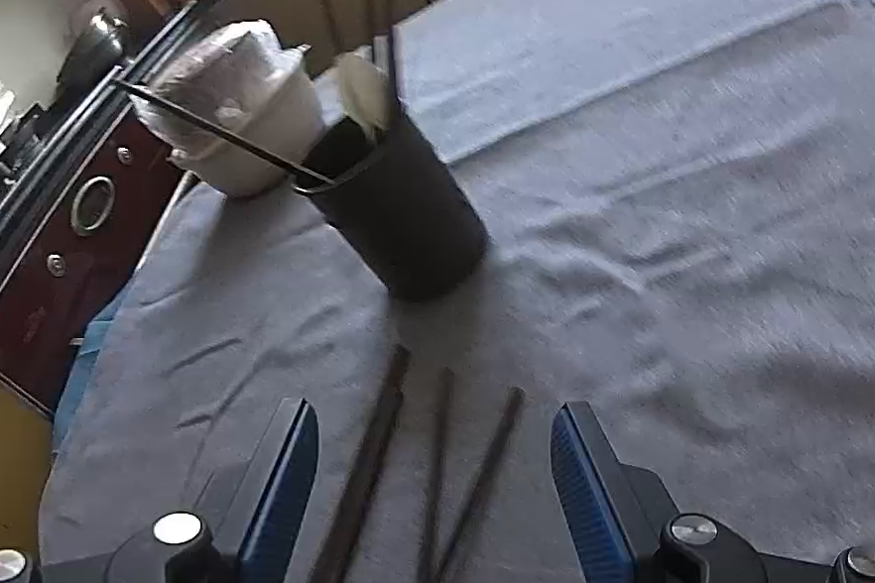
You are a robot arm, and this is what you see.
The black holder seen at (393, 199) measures 7.0 centimeters across.
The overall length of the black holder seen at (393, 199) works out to 12.2 centimeters.
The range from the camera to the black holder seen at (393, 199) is 32.7 centimeters.
